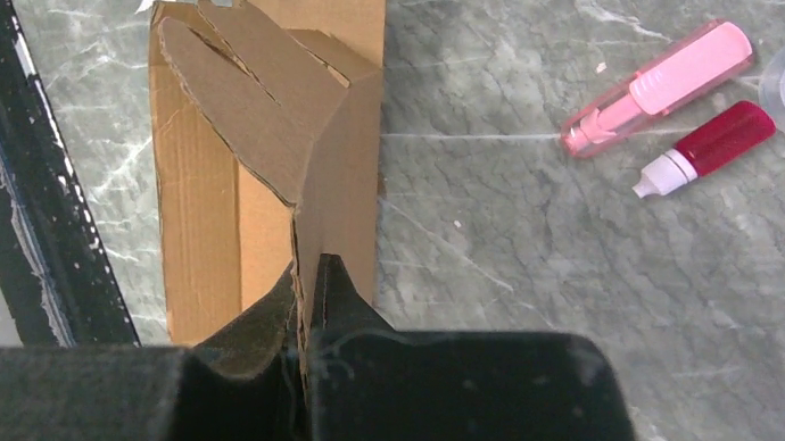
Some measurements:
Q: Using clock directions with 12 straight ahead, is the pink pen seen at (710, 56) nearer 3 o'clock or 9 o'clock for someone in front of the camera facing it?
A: 9 o'clock
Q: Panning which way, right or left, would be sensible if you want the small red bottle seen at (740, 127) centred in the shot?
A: right
